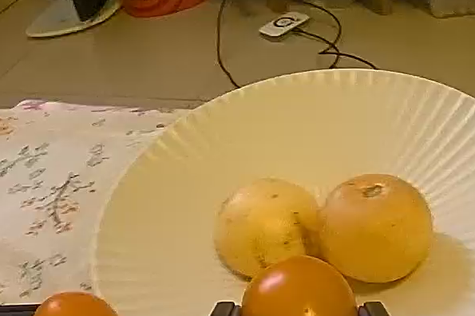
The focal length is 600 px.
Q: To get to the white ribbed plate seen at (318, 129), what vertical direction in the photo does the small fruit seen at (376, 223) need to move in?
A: up
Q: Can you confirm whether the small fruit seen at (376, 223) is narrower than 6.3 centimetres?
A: yes
